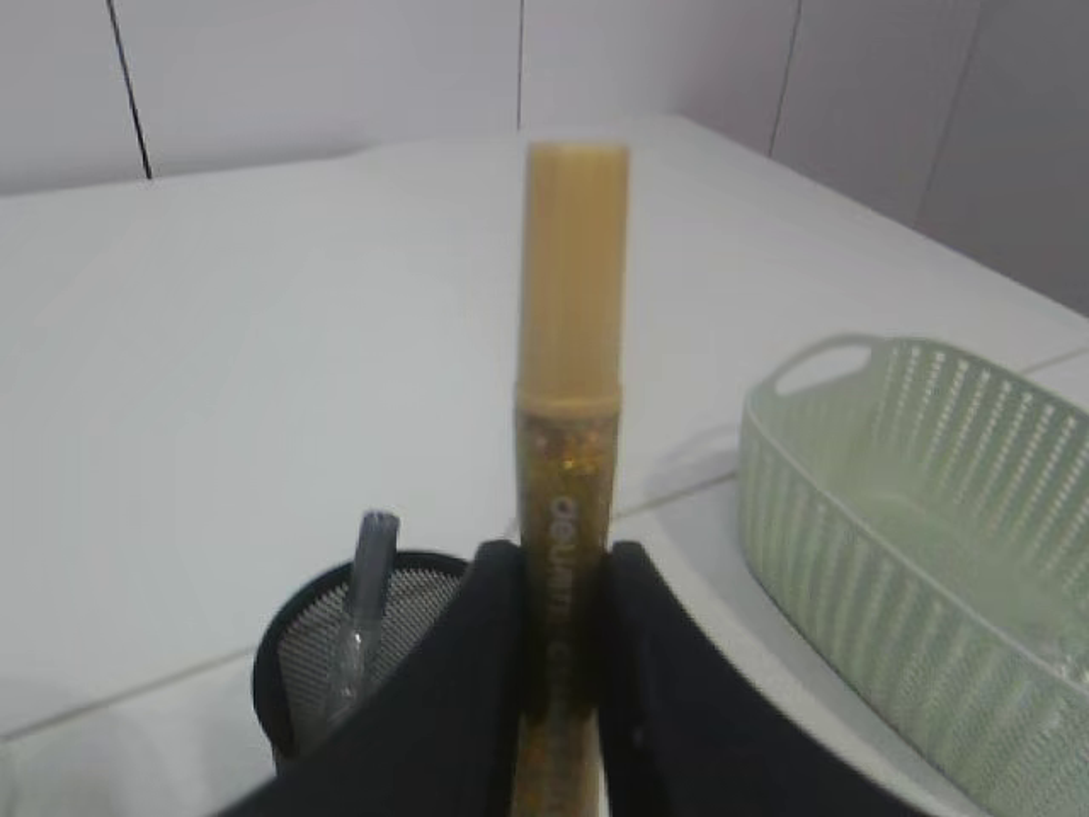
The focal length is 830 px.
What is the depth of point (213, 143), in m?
0.828
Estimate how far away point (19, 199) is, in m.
0.748
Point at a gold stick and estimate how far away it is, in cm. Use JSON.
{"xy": [570, 358], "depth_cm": 10.0}
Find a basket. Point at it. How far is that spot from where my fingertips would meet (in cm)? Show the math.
Where the fingertips would meet: at (561, 601), depth ≈ 12.0 cm
Basket: at (928, 513), depth ≈ 46.3 cm
Forward = object depth - fingertip depth = 46.3 - 12.0 = 34.3 cm
Right of the fingertips ≈ 20.8 cm
Down from the fingertips ≈ 4.1 cm
Total distance = sqrt(forward^2 + right^2 + down^2) = sqrt(34.3^2 + 20.8^2 + 4.1^2) = 40.3 cm
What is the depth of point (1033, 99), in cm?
119.3
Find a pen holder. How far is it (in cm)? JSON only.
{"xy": [315, 654], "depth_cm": 27.2}
